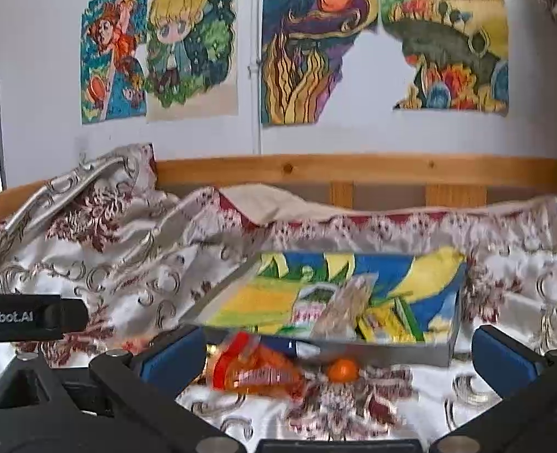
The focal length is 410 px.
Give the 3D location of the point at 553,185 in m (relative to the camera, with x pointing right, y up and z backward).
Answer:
(0.520, 0.081, -0.656)

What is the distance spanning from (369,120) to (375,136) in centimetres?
3.4

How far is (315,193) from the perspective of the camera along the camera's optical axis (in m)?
0.824

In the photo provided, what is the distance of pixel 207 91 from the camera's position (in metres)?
0.919

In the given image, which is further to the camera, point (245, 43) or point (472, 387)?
point (245, 43)

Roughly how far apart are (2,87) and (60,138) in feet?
1.378

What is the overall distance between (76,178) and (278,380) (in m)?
0.561

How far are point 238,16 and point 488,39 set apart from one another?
0.549m

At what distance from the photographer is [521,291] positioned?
466mm

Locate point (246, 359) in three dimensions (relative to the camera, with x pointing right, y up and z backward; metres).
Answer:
(-0.034, -0.130, -0.392)

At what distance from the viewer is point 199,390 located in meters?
0.399

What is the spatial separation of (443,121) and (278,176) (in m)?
0.357

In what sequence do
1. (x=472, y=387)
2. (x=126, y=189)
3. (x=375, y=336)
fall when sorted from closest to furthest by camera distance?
(x=472, y=387) → (x=375, y=336) → (x=126, y=189)

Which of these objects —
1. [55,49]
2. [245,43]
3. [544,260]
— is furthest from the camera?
[55,49]

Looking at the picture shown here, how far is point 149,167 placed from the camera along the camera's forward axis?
886 millimetres

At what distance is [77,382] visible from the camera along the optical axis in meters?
0.079

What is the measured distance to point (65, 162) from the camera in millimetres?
1125

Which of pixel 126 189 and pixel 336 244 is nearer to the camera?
pixel 336 244

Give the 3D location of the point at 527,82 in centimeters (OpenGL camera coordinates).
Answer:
(49.0, 29.5, -68.3)

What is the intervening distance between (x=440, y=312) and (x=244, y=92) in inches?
25.29

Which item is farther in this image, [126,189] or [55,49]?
[55,49]

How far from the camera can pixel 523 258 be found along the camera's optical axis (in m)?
0.553

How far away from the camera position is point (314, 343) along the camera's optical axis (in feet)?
1.440
